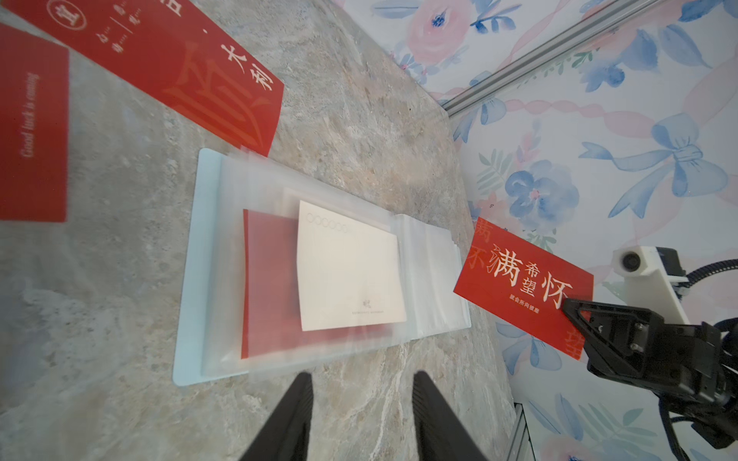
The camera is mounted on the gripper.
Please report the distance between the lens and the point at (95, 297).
Approximately 12.8 centimetres
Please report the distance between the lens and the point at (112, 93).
Approximately 15.0 centimetres
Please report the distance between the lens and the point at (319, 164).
Approximately 27.0 centimetres
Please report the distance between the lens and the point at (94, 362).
Approximately 12.3 centimetres
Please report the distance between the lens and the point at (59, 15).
Approximately 13.9 centimetres
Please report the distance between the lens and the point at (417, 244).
Approximately 35.1 centimetres
